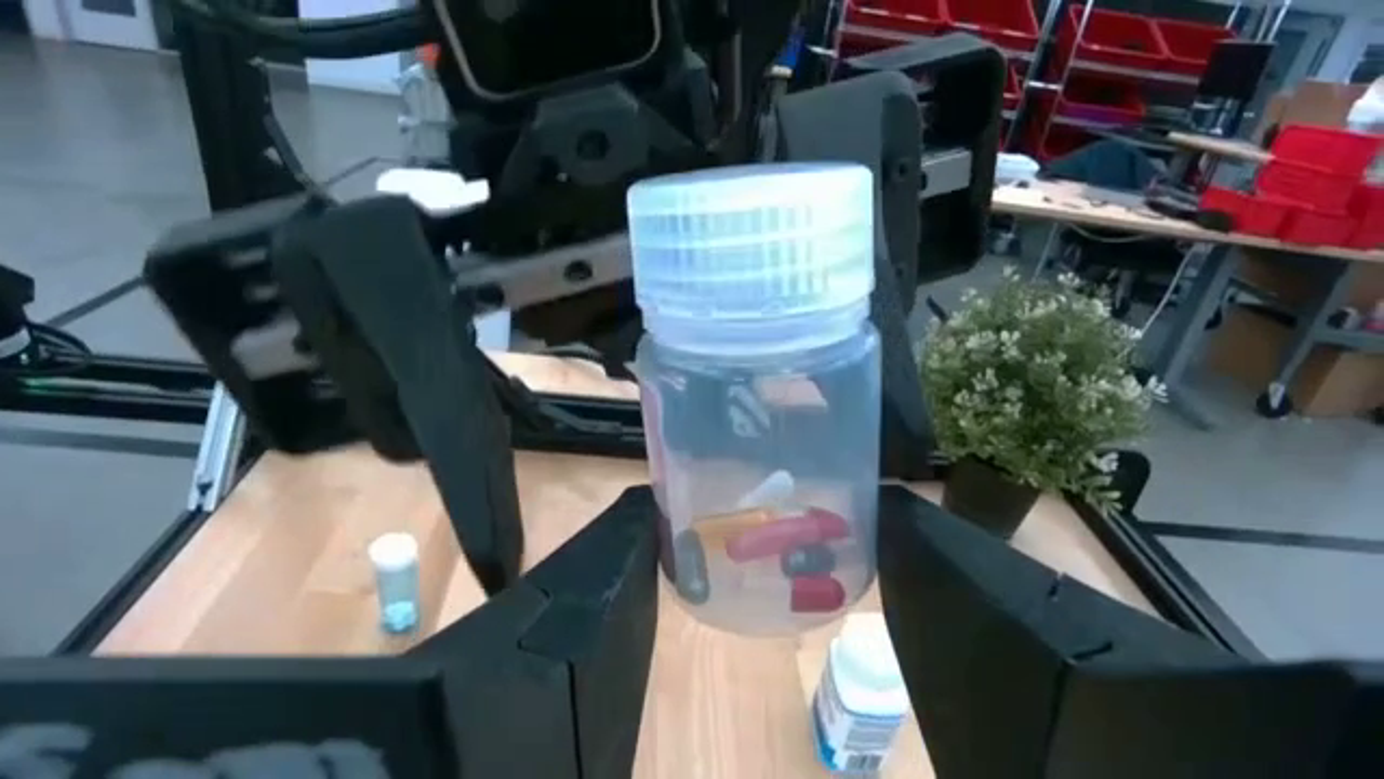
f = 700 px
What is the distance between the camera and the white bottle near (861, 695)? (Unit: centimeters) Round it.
Approx. 37 centimeters
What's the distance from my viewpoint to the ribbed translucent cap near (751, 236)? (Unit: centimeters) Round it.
Approx. 8 centimeters
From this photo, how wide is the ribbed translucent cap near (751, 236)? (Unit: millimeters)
Approx. 16 millimeters
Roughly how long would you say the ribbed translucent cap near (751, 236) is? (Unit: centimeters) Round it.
Approx. 3 centimeters
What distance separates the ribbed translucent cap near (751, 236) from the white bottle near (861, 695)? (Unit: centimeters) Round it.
Approx. 35 centimeters
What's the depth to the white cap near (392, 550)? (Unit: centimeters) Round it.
Approx. 41 centimeters
